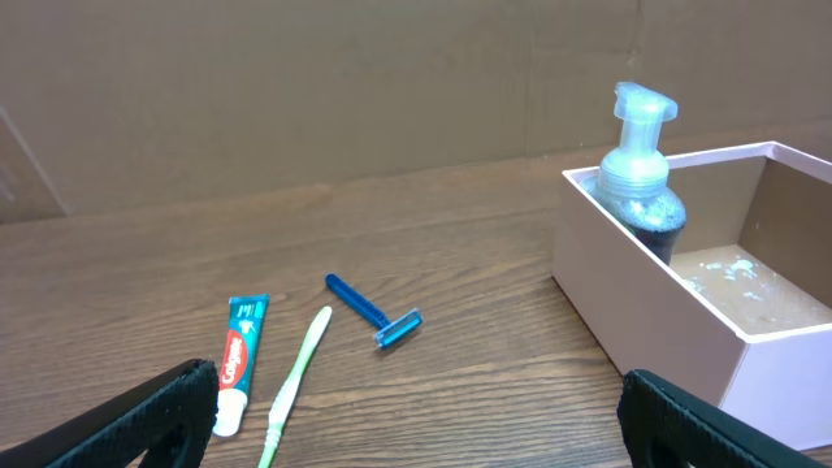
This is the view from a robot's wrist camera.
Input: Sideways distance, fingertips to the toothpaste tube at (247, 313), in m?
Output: left by 0.144m
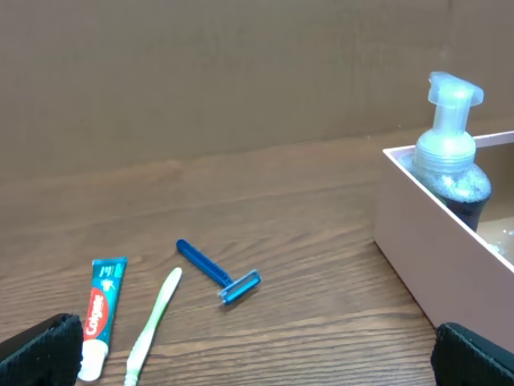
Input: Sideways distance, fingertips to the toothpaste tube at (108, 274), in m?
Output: left by 0.144m
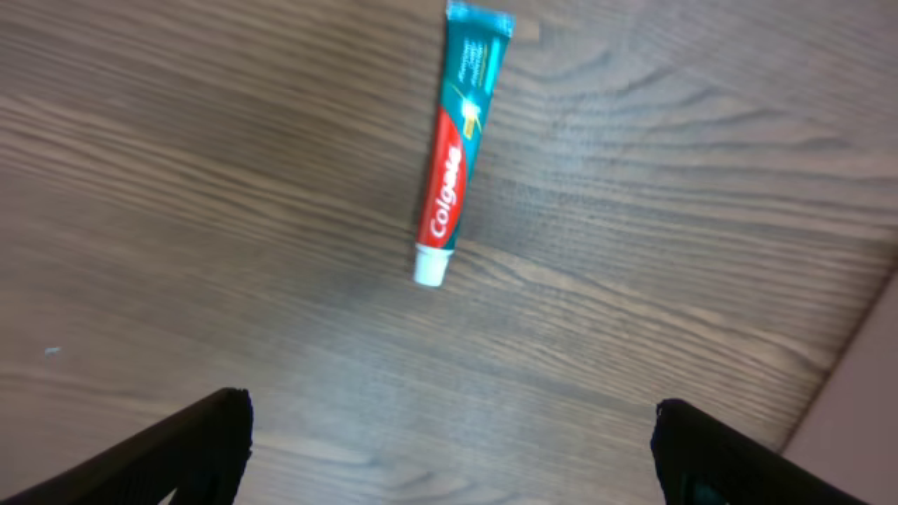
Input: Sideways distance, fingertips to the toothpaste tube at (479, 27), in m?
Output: right by 0.015m
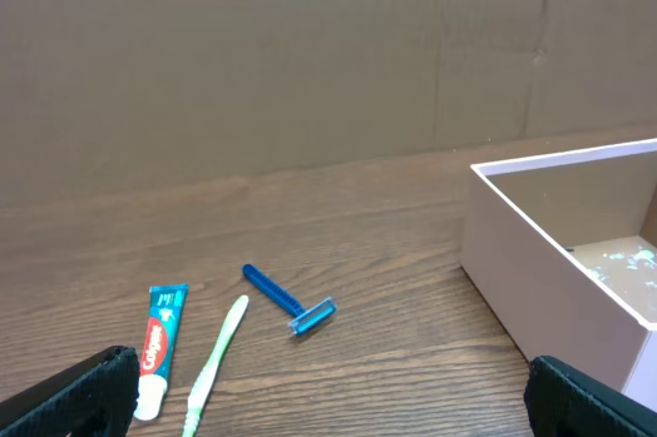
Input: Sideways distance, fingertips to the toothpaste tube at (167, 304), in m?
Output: left by 0.143m
